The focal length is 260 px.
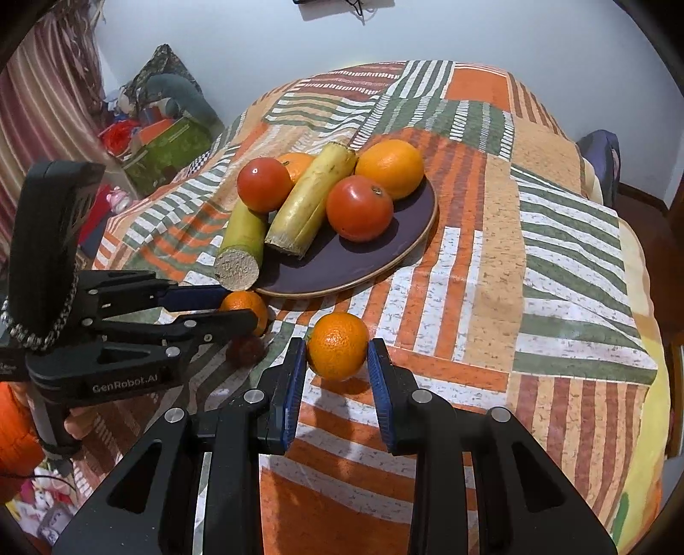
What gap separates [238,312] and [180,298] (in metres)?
0.049

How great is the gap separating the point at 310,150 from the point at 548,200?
30.3 centimetres

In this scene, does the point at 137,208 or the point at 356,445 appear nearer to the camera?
the point at 356,445

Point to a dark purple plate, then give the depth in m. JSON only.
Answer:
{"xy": [351, 265], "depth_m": 0.191}

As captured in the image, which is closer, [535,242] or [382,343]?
[382,343]

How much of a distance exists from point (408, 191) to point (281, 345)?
0.155 m

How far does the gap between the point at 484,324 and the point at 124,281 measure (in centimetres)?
24.1

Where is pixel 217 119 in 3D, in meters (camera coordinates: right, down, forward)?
(-0.692, -0.972, 1.238)

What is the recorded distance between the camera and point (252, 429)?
0.211 feet

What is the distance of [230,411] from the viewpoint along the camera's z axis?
6.8 centimetres

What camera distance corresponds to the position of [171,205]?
1.168ft

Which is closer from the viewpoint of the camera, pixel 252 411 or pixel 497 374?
pixel 252 411

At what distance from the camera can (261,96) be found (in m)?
0.461

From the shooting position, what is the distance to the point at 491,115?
0.865 feet

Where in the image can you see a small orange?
(246, 305)

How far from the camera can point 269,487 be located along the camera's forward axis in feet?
0.349

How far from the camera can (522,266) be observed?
0.142m

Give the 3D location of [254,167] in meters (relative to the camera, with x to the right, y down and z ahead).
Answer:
(-0.063, -0.090, 0.186)

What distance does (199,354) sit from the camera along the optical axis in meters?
0.178
